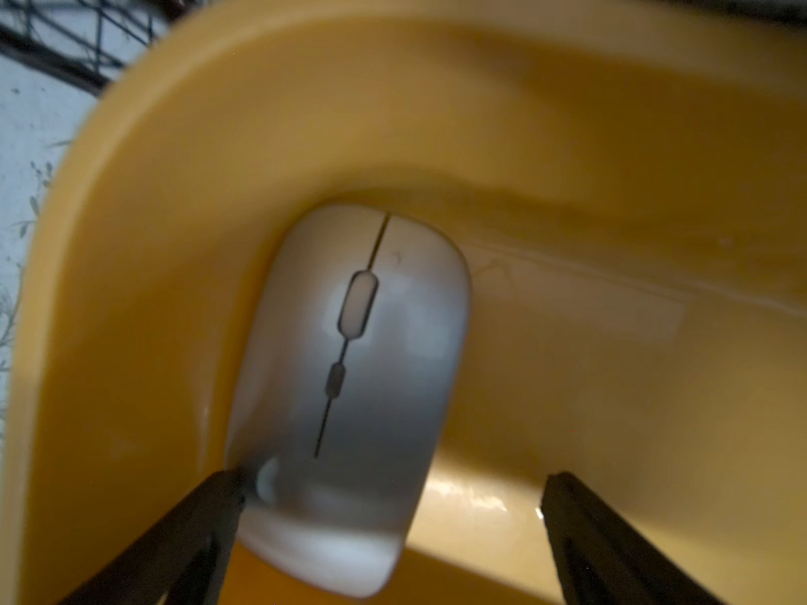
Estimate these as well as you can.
**Question:** What do the fingertips have to move, sideways, up/down and forward/back, to reach the silver mouse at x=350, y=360? Report lengths in centimetres.
**Answer:** 1.2 left; 3.8 up; 0.4 forward

